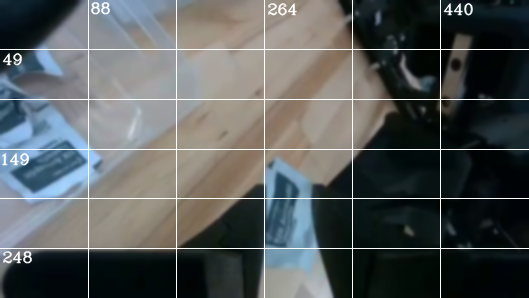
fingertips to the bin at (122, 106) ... 177 mm
